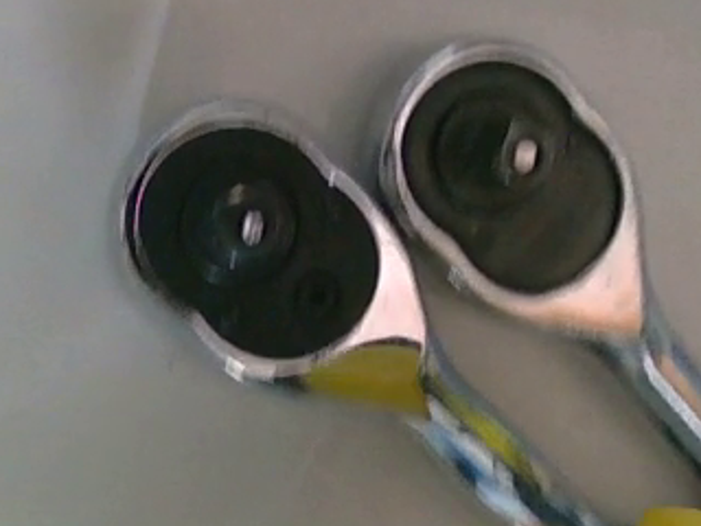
[request] what depth is point <419, 73> at
Tell me briefly.
[reply] Measured from the camera, point <419, 73> is 101 millimeters away.
[request] what depth is point <605, 147> at
Tell me briefly.
[reply] Measured from the camera, point <605, 147> is 107 millimeters away.
[request] what depth is point <511, 360> at
Tell me briefly.
[reply] Measured from the camera, point <511, 360> is 124 millimeters away.
[request] what depth is point <290, 314> at
Tell me briefly.
[reply] Measured from the camera, point <290, 314> is 96 millimeters away.
[request] what depth is point <180, 296> at
Tell me briefly.
[reply] Measured from the camera, point <180, 296> is 93 millimeters away.
[request] what depth is point <106, 51> at
Tell me briefly.
[reply] Measured from the camera, point <106, 51> is 101 millimeters away.
[request] What depth would a depth sensor at the camera report for point <625, 64>? Tell me briefly.
[reply] From the lens, point <625, 64> is about 120 millimeters away.
